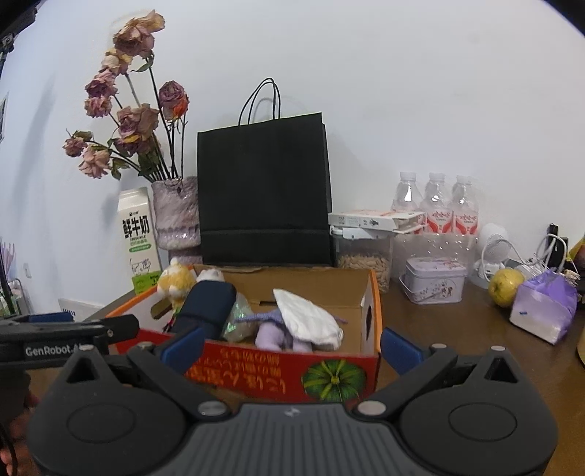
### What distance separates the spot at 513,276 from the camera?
About 348 millimeters

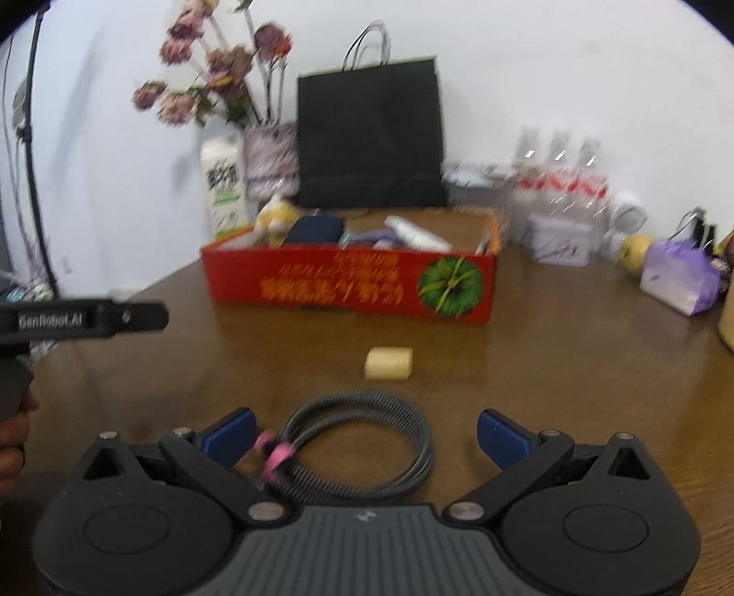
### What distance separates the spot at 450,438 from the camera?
About 189 millimeters

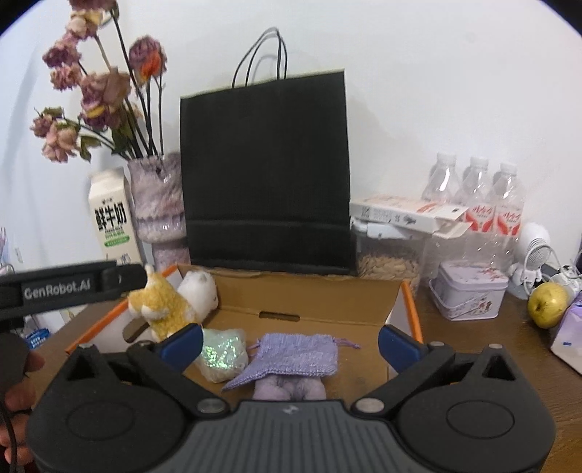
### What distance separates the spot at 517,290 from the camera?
About 356 millimeters

